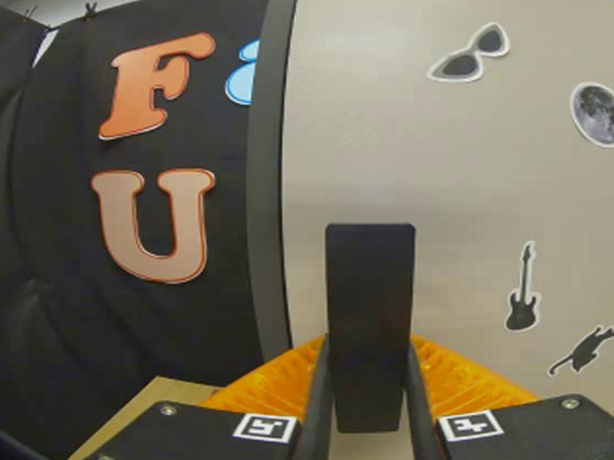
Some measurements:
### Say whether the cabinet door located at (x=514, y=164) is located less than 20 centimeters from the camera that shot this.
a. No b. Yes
b

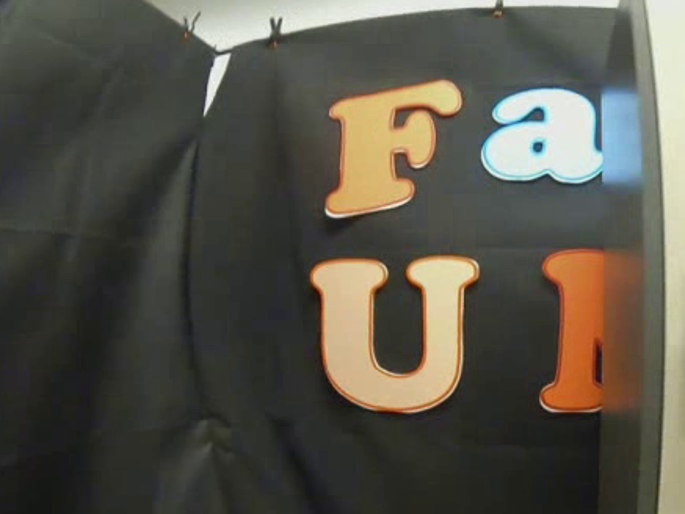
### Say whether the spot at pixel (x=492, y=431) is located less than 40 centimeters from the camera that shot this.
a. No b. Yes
a

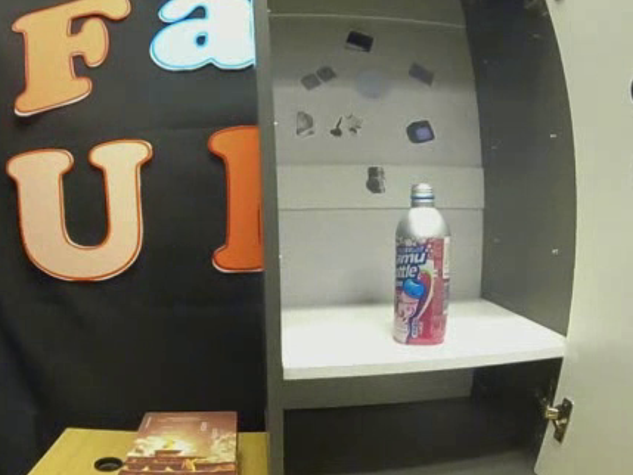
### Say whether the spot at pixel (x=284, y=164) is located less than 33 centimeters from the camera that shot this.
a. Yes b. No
b

